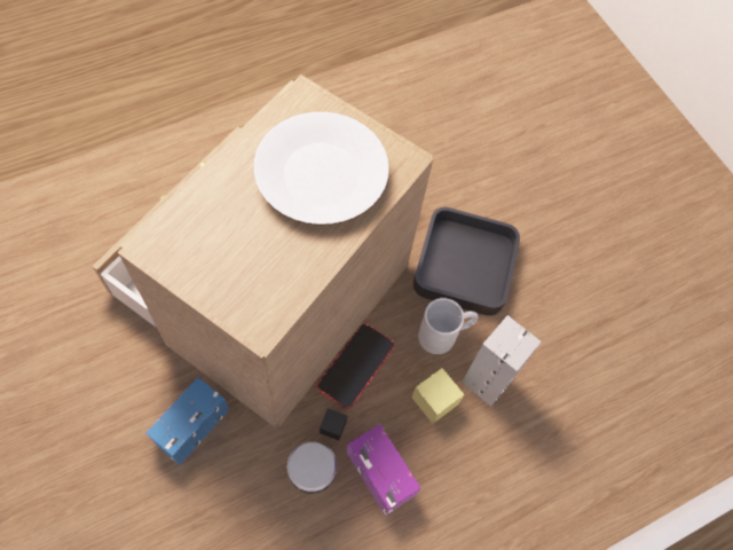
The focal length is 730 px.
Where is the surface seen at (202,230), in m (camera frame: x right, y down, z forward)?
(-0.239, -0.064, 1.054)

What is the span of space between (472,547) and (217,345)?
0.555 meters

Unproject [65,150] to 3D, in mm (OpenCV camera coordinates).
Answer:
(-960, -397, 2316)

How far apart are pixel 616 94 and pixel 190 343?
1139 millimetres

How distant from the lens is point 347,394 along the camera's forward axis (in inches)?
52.13

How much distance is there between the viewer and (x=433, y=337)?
1314mm

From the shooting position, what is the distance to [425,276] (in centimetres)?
144.7

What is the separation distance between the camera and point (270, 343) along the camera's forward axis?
983 millimetres

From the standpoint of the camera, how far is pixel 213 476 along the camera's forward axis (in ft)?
4.113

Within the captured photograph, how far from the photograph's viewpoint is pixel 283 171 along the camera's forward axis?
3.620ft

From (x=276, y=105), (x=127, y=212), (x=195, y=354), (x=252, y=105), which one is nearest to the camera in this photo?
(x=276, y=105)

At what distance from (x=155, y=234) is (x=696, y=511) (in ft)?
2.903

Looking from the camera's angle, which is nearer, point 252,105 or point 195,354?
point 195,354

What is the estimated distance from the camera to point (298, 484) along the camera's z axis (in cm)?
122.2

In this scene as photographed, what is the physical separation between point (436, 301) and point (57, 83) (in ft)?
5.752

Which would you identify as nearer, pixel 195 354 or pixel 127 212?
pixel 195 354

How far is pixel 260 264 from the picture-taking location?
103.6cm

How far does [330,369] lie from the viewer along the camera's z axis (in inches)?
52.90

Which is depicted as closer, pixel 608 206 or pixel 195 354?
pixel 195 354

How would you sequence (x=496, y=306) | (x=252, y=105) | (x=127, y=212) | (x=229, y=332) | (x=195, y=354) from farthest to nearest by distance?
(x=252, y=105)
(x=127, y=212)
(x=496, y=306)
(x=195, y=354)
(x=229, y=332)

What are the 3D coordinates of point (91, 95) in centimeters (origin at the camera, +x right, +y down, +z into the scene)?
(-91.8, -59.8, 241.9)

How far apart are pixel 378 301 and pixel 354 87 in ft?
1.768

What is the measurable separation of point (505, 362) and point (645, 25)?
97.6 cm
